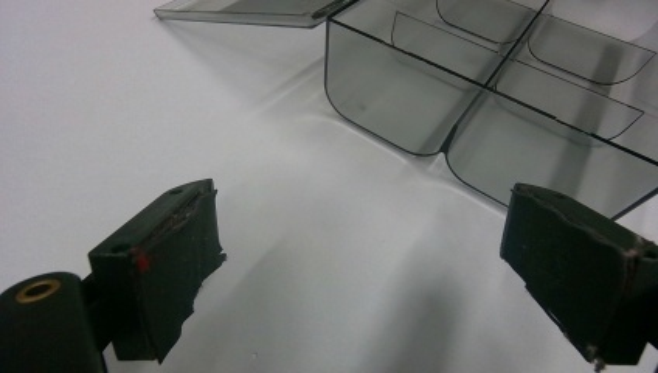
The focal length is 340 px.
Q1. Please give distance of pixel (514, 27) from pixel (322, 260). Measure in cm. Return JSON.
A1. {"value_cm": 21.0}

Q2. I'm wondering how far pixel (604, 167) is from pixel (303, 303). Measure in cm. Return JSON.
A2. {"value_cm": 10.1}

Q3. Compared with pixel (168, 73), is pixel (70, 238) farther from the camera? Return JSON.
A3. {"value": false}

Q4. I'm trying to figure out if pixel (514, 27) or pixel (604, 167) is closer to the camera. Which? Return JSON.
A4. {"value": "pixel (604, 167)"}

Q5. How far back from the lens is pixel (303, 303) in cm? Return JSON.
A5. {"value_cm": 10.9}

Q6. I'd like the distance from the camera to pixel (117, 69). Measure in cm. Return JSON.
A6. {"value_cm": 17.2}

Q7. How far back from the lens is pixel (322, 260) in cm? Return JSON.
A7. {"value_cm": 11.8}

